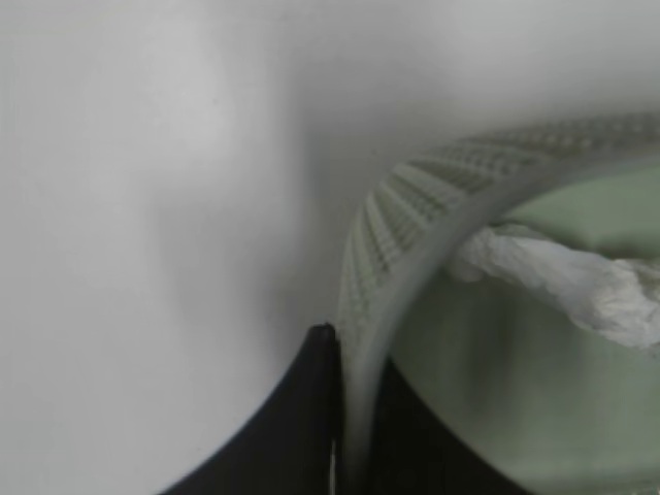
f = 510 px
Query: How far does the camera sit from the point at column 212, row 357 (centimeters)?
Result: The photo places the point at column 212, row 357 at a depth of 21.8 cm.
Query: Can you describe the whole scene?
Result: A pale green container with a ribbed outer side and a smooth rim sits on a plain light grey surface, with a crumpled white item inside it. Dark gripper fingers reach in from the bottom of the view, on either side of the container's rim. The picture is a little blurry, and soft shadows fall across the surface.
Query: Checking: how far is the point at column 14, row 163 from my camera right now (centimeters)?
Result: The point at column 14, row 163 is at a depth of 18.2 cm.
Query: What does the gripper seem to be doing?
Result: It seems to be gripping the container by its rim, perhaps to move it.
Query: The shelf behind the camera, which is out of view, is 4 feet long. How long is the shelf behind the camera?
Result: The shelf behind the camera is 4 feet long.
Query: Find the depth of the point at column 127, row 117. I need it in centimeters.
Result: The range from the camera to the point at column 127, row 117 is 18.2 cm.
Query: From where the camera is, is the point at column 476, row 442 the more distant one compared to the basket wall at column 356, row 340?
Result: yes
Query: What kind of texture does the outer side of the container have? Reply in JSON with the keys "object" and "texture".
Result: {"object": "container", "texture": "ribbed"}
